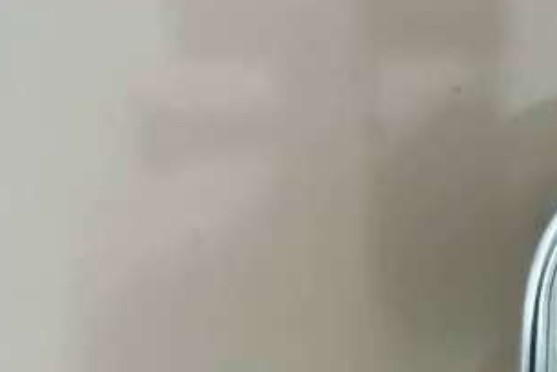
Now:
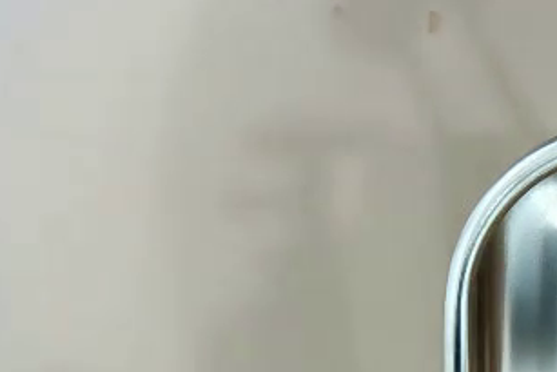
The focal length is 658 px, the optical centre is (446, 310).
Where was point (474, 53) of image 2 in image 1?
[455, 6]
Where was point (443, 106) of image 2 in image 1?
[390, 137]
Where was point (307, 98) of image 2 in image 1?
[100, 146]
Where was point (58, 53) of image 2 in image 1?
out of view
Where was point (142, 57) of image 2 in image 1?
out of view
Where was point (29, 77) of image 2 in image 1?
out of view
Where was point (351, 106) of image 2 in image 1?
[186, 153]
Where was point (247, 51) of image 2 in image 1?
out of view
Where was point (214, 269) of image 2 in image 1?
out of view
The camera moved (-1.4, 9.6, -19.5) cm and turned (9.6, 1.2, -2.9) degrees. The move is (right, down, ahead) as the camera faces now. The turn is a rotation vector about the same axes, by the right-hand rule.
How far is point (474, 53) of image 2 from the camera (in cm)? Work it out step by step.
Match in image 1: (455, 6)
Lens distortion: too large to triangulate
Depth by eye ≈ 34.4 cm
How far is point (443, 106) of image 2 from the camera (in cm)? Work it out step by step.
Match in image 1: (390, 137)
Lens distortion: too large to triangulate
Depth by eye ≈ 35.0 cm
